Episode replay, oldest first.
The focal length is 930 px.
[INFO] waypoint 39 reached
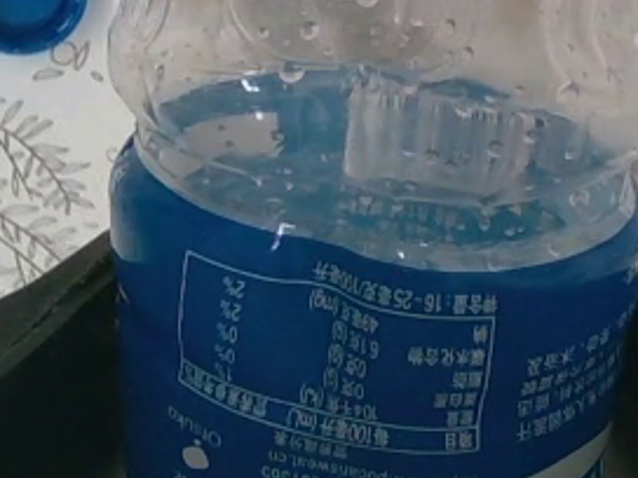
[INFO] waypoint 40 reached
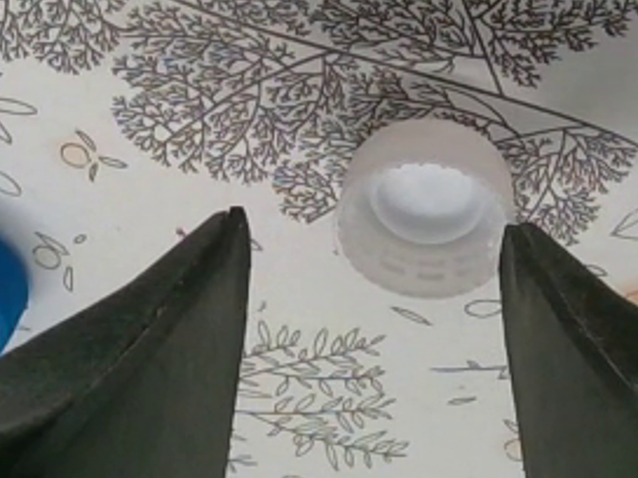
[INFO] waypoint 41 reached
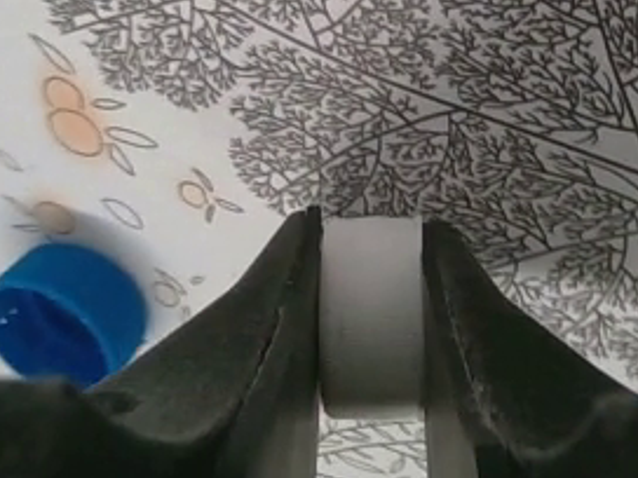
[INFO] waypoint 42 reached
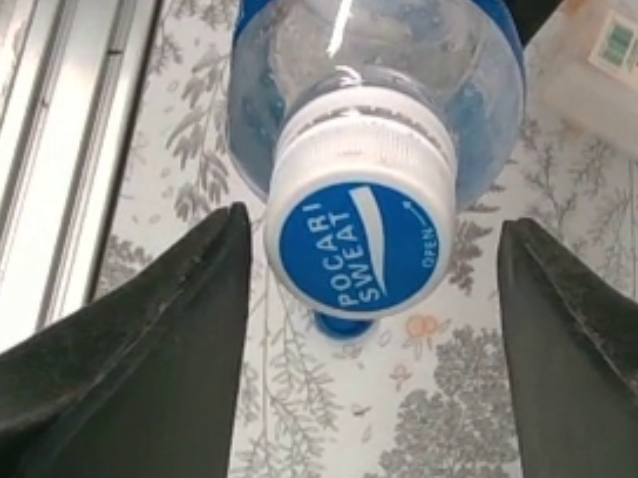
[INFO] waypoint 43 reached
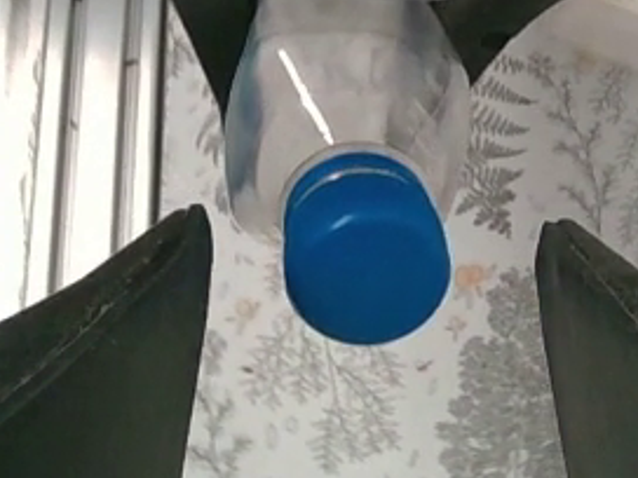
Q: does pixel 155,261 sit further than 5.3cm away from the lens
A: yep
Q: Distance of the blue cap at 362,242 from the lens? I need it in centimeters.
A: The picture puts the blue cap at 362,242 at a depth of 16.3cm.
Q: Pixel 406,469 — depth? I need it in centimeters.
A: Along the camera's viewing axis, pixel 406,469 is 48.2cm out.
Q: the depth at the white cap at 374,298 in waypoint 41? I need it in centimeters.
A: The white cap at 374,298 in waypoint 41 sits 13.3cm from the camera.
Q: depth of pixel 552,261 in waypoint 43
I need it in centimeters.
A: The camera sees pixel 552,261 in waypoint 43 at a depth of 13.6cm.
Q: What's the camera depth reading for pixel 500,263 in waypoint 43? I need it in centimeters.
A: The depth at pixel 500,263 in waypoint 43 is 50.6cm.
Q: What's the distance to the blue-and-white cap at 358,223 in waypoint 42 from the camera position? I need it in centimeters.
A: From the lens, the blue-and-white cap at 358,223 in waypoint 42 is about 13.8cm away.
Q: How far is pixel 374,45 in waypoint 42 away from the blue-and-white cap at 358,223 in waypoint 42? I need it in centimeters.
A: The distance of pixel 374,45 in waypoint 42 from the blue-and-white cap at 358,223 in waypoint 42 is about 4.3cm.
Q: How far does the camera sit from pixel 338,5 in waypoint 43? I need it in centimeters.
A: Pixel 338,5 in waypoint 43 appears at a camera distance of 19.7cm.
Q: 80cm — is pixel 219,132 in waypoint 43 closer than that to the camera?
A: yep
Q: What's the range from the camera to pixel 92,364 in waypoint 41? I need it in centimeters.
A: Pixel 92,364 in waypoint 41 appears at a camera distance of 19.7cm.
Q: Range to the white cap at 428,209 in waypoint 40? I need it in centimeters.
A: Along the camera's viewing axis, the white cap at 428,209 in waypoint 40 is 16.2cm out.
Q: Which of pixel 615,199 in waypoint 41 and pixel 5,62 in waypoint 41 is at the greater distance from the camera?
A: Of pixel 615,199 in waypoint 41 and pixel 5,62 in waypoint 41, the camera is farther from pixel 5,62 in waypoint 41.
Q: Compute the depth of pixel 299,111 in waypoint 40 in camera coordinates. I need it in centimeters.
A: Seen from the camera, pixel 299,111 in waypoint 40 lies at a depth of 16.0cm.
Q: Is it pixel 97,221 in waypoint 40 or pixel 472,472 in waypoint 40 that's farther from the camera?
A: For pixel 97,221 in waypoint 40 versus pixel 472,472 in waypoint 40, the deeper object is pixel 472,472 in waypoint 40.
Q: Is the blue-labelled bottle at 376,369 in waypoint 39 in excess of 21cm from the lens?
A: nope
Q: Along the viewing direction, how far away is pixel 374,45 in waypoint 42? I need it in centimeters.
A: The camera sees pixel 374,45 in waypoint 42 at a depth of 16.5cm.
